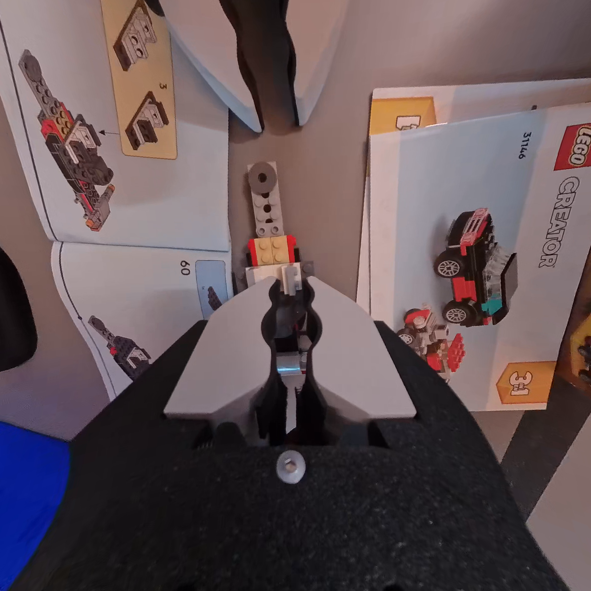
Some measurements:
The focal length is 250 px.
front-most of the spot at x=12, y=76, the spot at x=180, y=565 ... spot at x=180, y=565
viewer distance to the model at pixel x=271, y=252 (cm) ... 14.8
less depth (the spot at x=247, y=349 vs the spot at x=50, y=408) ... spot at x=247, y=349
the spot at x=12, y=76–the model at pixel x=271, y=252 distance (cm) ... 17.2
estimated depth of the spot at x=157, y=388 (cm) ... 6.9
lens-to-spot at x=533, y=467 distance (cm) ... 21.8
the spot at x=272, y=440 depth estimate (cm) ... 21.5
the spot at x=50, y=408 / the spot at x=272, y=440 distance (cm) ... 21.3
